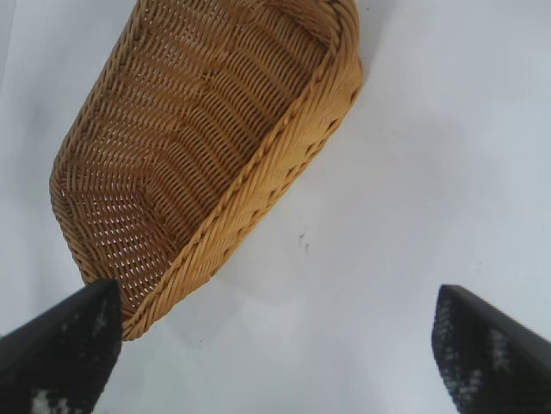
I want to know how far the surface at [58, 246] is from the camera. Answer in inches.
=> 20.7 inches.
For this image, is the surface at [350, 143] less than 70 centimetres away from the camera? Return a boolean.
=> true
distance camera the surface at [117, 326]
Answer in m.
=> Looks like 0.118 metres.
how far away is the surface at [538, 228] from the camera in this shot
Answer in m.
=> It's roughly 0.236 metres from the lens.
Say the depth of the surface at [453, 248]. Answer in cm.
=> About 25.8 centimetres from the camera.
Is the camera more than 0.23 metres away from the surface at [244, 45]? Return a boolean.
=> true
